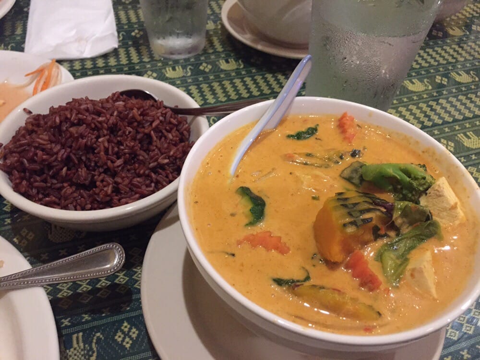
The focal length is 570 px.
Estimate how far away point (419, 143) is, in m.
0.365
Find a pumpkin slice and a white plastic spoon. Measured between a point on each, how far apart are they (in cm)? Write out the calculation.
Pumpkin slice: pixel (336, 303), depth: about 28.9 cm
White plastic spoon: pixel (275, 109), depth: about 37.6 cm
Offset across the image: about 11.2 cm
Depth offset = 37.6 - 28.9 = 8.7 cm
Straight-line distance = sqrt(offset across the image^2 + depth offset^2) = sqrt(11.2^2 + 8.7^2) = 14.2 cm
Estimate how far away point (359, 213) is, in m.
0.308
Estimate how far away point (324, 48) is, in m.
0.466
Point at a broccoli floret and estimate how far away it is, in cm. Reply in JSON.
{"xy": [399, 179], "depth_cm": 33.9}
